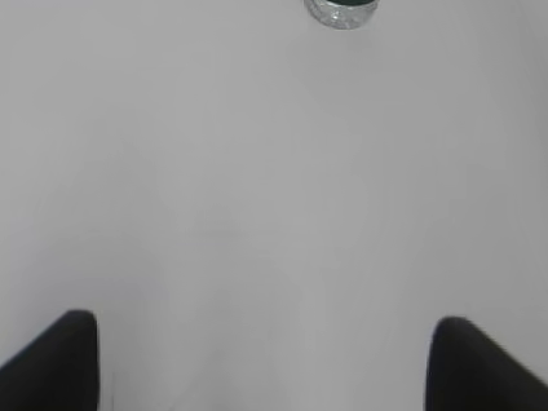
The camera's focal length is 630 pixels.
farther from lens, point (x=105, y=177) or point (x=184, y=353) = Point (x=105, y=177)
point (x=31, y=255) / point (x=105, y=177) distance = 0.071 meters
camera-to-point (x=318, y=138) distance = 0.461 meters
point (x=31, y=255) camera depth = 0.386 meters
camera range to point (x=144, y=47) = 0.507 meters
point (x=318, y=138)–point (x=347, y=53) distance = 0.101 meters
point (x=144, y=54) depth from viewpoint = 0.502 meters
